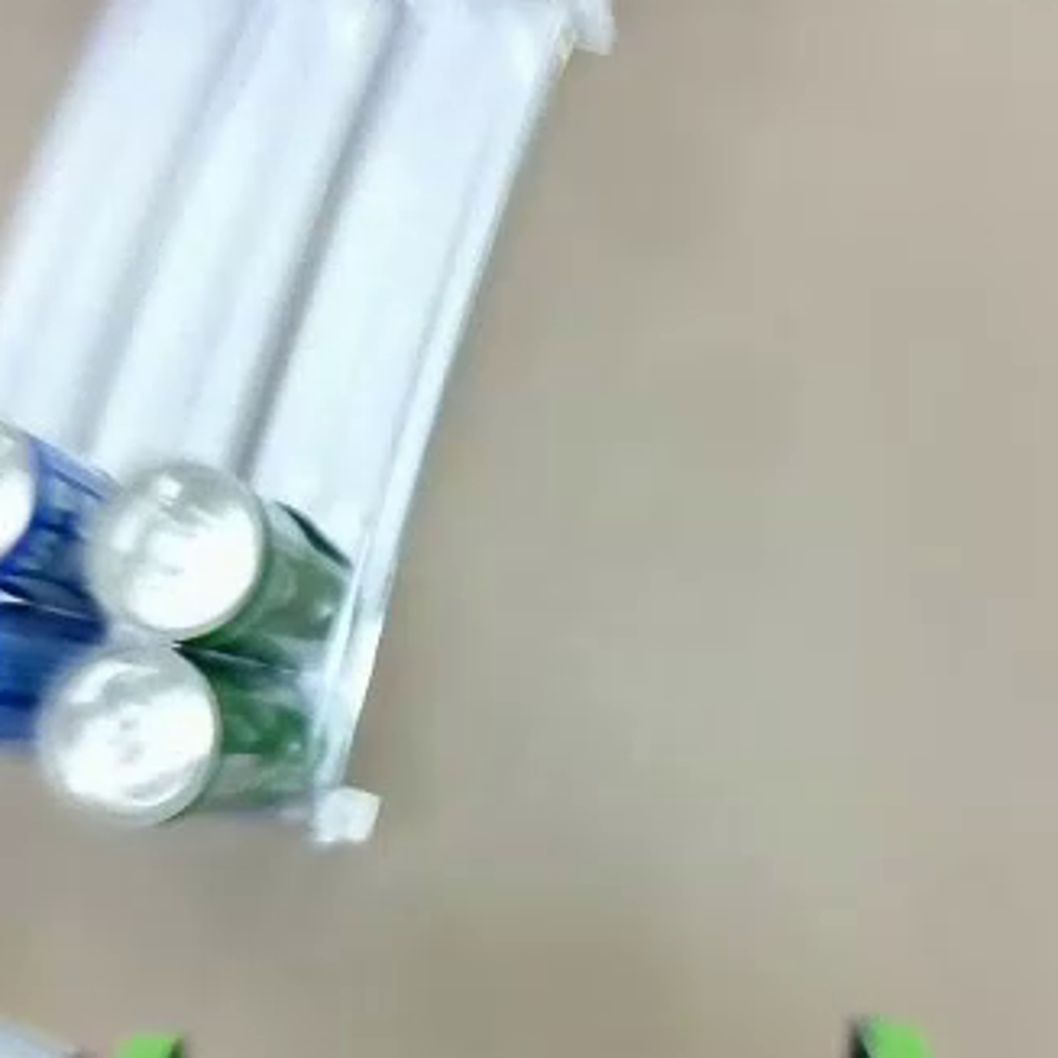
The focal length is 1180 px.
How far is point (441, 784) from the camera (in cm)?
44.7
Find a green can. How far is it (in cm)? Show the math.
Pixel: (198, 561)
Opposite edges: (190, 646), (243, 487)
Apparent span = sqrt((243 - 190)^2 + (646 - 487)^2) = 168 px
Actual span: about 4.6 cm
Distance from the camera = focal length * actual span / apparent span = 1180 * 4.6 / 168 = 32.3 cm
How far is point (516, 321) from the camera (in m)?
0.456
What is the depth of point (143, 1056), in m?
0.126
